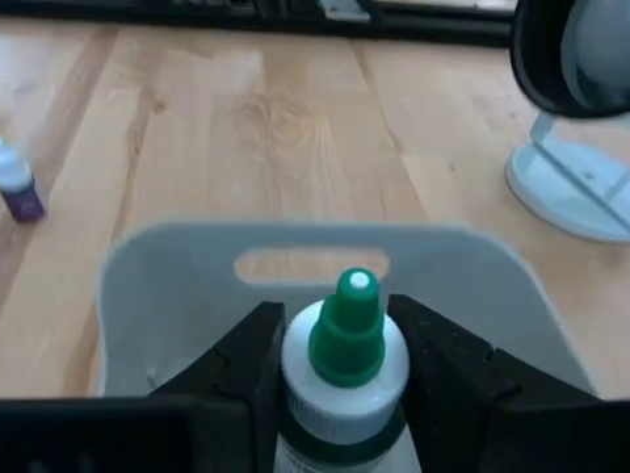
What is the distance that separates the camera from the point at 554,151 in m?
0.327

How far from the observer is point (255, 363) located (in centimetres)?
6.8

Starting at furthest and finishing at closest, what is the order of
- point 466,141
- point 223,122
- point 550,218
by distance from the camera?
point 466,141, point 223,122, point 550,218

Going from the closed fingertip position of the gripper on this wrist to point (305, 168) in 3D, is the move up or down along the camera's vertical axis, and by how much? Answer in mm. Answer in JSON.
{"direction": "up", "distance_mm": 66}

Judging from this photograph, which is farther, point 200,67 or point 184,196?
point 200,67

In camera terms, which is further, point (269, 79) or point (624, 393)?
point (269, 79)

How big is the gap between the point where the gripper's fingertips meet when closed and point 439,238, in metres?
0.058

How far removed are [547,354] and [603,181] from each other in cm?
23.9

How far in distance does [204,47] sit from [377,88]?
172 mm

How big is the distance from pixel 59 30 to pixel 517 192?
0.432m

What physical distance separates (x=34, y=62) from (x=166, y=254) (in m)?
0.320

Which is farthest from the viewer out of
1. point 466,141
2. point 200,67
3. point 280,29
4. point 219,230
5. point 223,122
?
point 280,29

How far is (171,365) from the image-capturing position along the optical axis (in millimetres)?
178

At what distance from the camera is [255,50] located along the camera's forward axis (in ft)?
1.367

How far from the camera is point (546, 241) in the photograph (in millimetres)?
280

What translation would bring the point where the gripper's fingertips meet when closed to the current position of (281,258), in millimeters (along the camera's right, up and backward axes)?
(-25, 7, -131)

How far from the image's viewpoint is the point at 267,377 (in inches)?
2.80

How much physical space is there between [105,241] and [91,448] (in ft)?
0.720

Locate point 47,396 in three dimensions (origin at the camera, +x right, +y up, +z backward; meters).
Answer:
(-0.112, -0.067, -0.172)

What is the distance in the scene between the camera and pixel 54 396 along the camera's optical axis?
17.2cm

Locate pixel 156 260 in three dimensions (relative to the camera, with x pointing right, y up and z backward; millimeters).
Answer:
(-55, -8, -144)

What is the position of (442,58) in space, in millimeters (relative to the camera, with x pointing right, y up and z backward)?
(135, 189, -458)

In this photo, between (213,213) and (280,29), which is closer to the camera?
(213,213)

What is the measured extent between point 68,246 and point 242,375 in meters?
0.202

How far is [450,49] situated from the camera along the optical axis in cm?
47.7

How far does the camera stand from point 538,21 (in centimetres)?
24.5

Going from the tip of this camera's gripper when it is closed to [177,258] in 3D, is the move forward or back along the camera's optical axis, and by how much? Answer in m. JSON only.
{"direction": "forward", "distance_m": 0.038}
